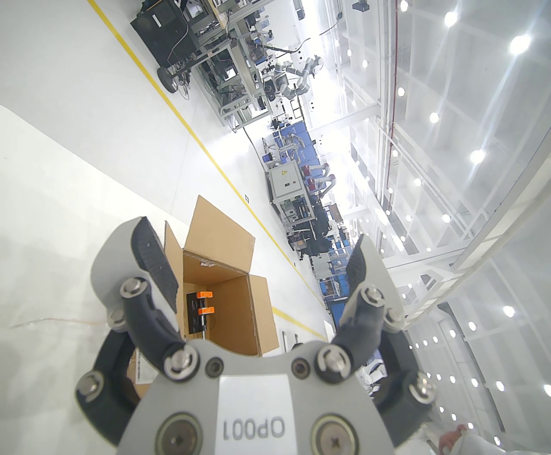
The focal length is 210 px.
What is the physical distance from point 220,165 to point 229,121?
60.57 inches

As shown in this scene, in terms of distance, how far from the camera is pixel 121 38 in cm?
155.9

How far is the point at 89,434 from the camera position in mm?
280

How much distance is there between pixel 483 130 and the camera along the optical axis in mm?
3126

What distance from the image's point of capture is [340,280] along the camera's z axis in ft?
22.239

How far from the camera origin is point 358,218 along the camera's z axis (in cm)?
705.5

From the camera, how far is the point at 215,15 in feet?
6.423

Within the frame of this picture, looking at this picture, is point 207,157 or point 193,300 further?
point 207,157

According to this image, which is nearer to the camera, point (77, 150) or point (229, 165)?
point (77, 150)

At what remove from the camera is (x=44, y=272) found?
30.8cm

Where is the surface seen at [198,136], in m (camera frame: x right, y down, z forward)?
(-0.754, -1.033, 2.423)

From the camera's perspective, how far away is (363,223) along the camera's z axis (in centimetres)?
709.4

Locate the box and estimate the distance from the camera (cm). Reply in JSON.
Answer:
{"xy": [223, 241], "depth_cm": 51.1}

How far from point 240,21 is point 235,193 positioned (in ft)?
8.275

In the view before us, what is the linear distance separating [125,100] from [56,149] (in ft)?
4.732

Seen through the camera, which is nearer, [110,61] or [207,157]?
[110,61]

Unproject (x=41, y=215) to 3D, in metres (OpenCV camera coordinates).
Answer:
(-0.379, -0.014, 0.329)

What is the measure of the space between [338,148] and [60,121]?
7154mm
